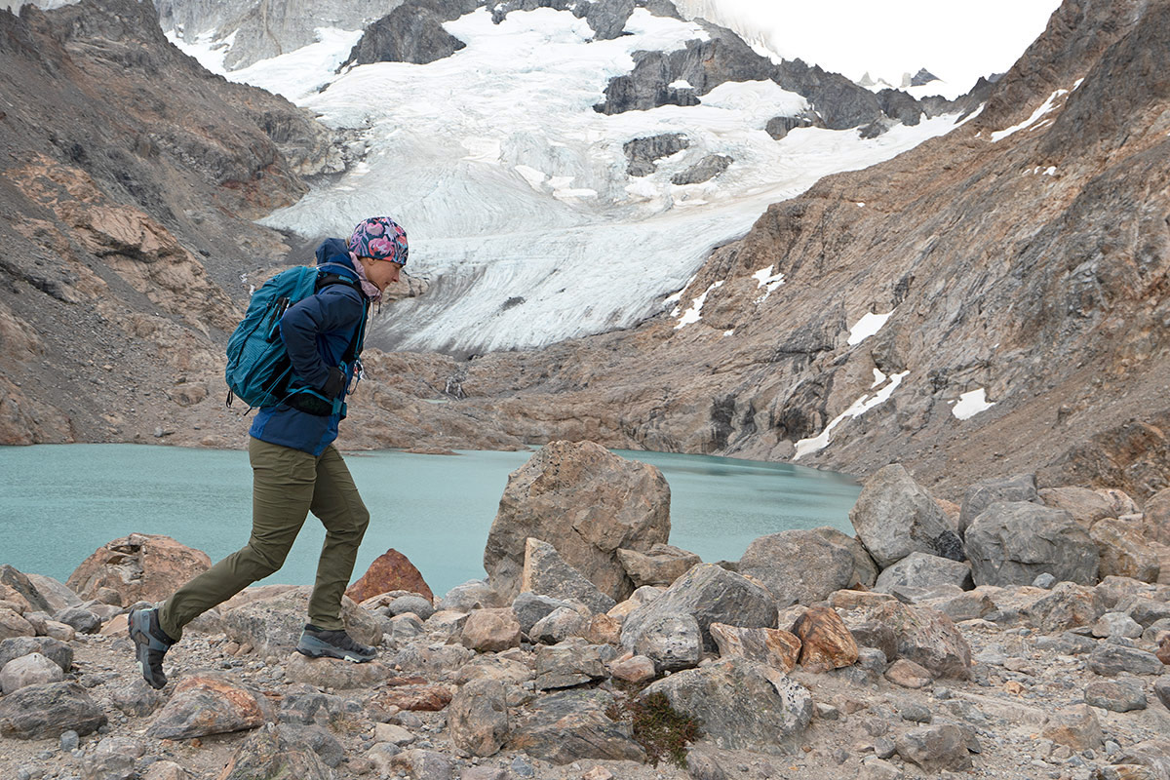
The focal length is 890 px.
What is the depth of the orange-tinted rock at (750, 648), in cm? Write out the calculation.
Edges: (709, 631), (799, 653)
Actual size ≈ 37.4 cm
Apparent size = √((799 − 709)² + (653 − 631)²) = 93 px
Depth = focal length × actual size ÷ apparent size = 890 × 37.4 ÷ 93 = 357.9 cm
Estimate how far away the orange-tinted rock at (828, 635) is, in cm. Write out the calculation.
Edges: (815, 607), (832, 669)
Actual size ≈ 26.5 cm
Apparent size = √((832 − 815)² + (669 − 607)²) = 64 px
Depth = focal length × actual size ÷ apparent size = 890 × 26.5 ÷ 64 = 368.5 cm
